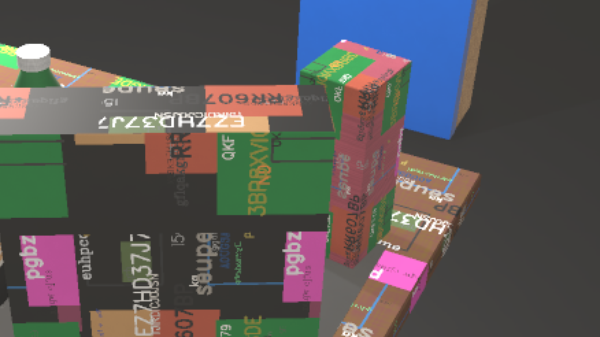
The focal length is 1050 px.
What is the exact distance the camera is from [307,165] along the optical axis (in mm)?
655

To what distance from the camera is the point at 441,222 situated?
105.9 cm

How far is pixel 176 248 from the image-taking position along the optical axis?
682mm

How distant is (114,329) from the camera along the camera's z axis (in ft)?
2.347

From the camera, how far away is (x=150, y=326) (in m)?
0.717

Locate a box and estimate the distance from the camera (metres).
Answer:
(362, 143), 0.913 metres

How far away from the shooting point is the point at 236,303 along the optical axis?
71.2 cm

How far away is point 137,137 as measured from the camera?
0.632m

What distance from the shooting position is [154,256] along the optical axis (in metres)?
0.684
